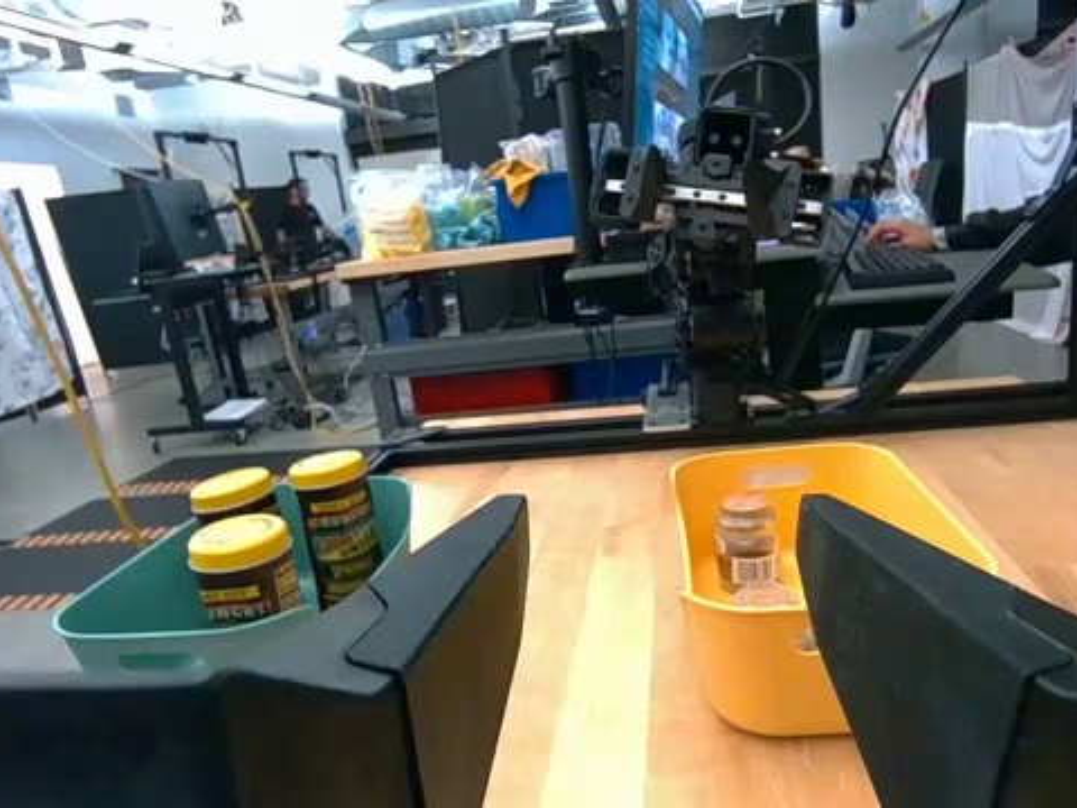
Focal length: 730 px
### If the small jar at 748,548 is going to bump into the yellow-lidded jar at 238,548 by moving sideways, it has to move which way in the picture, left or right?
left

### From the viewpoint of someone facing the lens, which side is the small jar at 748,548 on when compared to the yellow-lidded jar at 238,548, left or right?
left

